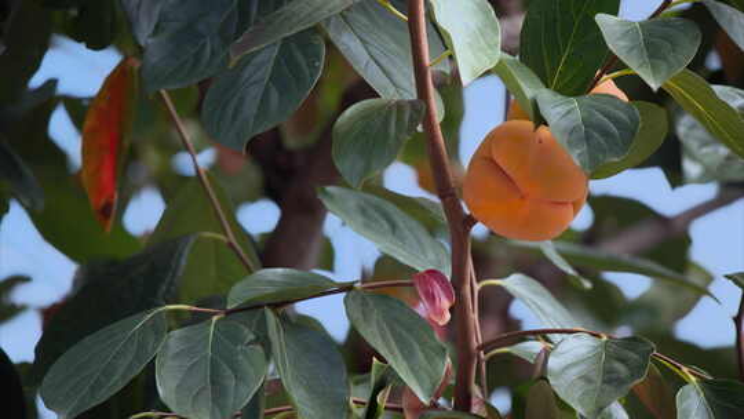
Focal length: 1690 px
Between the thin twig at column 572, row 331 and the sunlit leaf at column 108, row 139, the one that comes first in depth is the thin twig.
Comparing how far the tree branch at column 205, row 184 and the orange persimmon fruit at column 524, row 184 are from the camera, the farther is the tree branch.
The real width of the orange persimmon fruit at column 524, row 184 is roughly 6.0 cm.
The width across the tree branch at column 205, row 184 works out to 0.5 cm.
The overall length of the glossy green leaf at column 112, row 298 works out to 13.5 cm.
The length of the sunlit leaf at column 108, row 139 is about 11.4 cm.
